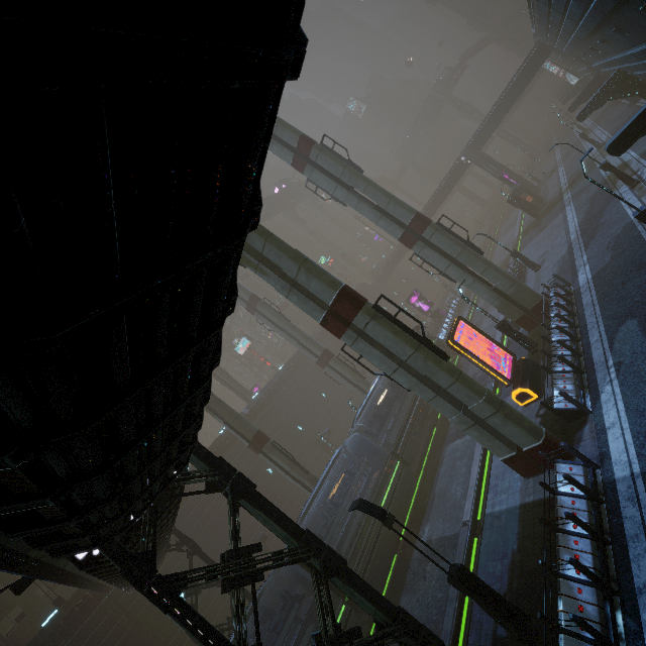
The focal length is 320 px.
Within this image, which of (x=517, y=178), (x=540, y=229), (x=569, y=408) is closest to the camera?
(x=569, y=408)

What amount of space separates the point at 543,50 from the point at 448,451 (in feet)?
151

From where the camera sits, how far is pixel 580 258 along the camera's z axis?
825 inches

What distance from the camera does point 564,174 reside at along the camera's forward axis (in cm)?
3953

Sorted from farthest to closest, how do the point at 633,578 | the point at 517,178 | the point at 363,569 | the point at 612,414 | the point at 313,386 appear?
1. the point at 517,178
2. the point at 313,386
3. the point at 363,569
4. the point at 612,414
5. the point at 633,578

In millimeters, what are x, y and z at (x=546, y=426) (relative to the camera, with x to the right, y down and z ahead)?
(9431, 4364, 13625)

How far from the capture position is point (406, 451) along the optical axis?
2192 cm

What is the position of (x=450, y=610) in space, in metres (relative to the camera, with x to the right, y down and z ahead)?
(4.83, 10.87, 12.23)

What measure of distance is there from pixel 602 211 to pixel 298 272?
23.9 meters

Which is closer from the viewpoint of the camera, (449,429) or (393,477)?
(393,477)

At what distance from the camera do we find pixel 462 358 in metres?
31.6

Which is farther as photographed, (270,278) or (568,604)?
(270,278)

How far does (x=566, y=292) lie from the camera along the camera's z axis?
18.8m

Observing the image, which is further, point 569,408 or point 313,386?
point 313,386

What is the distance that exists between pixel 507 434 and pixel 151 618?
100ft

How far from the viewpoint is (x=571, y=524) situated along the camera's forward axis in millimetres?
9258

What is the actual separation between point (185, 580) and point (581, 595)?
945 centimetres

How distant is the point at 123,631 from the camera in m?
24.1

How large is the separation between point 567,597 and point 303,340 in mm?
25180

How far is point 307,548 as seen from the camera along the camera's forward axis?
26.8 ft

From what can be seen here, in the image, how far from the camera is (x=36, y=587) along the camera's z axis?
1229 inches

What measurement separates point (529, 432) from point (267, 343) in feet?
196

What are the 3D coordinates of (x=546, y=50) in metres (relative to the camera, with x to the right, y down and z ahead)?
(25.76, -31.35, 37.22)
